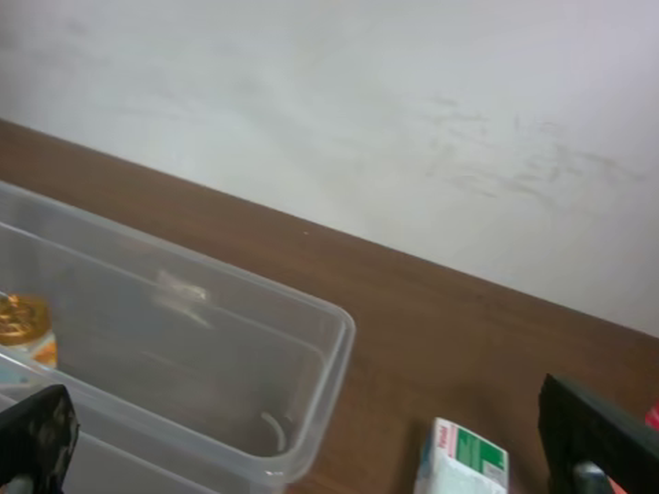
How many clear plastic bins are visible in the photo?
There is one clear plastic bin.
I want to know how far the container seen at (198, 360) is from the camera.
32.2 cm.
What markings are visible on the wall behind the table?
Faint grey scuffs and smudges.
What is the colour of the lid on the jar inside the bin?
The lid is gold.
The surface at (136, 373) or the surface at (360, 301), which one's closer?
The surface at (136, 373).
In the actual world, the container seen at (198, 360) is how far from the surface at (464, 63)?
44.4 cm.
Which is the far one, the surface at (464, 63) or the surface at (69, 229)?
The surface at (464, 63).
